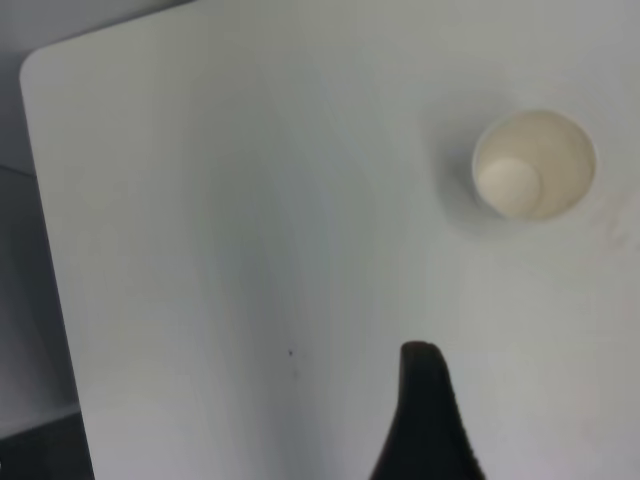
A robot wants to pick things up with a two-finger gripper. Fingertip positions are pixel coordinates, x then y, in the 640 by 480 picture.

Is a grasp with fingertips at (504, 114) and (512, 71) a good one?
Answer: No

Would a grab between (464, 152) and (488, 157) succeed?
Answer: Yes

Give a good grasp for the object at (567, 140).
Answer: [[533, 142], [540, 99]]

